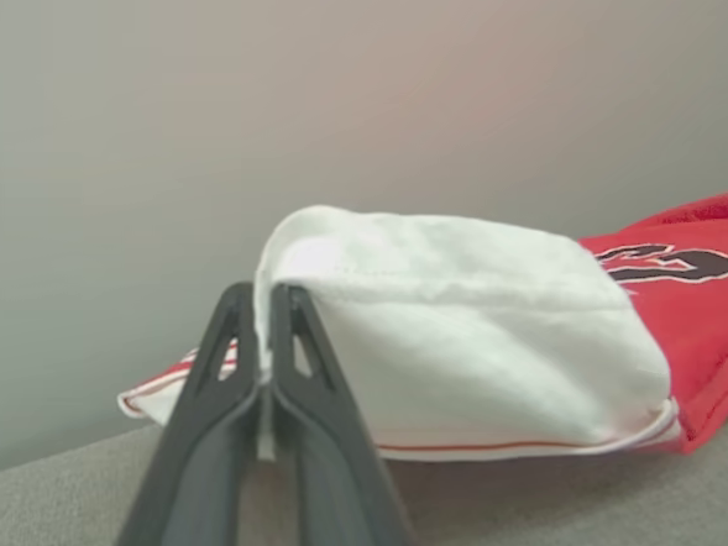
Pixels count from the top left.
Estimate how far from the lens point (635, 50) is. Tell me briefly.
46.0 cm from the camera.
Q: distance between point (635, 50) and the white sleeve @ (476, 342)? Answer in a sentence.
They're about 39.4 cm apart.
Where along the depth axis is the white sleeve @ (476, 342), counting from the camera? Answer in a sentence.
It's about 14.6 cm away.
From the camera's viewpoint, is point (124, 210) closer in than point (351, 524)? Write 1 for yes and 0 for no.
0
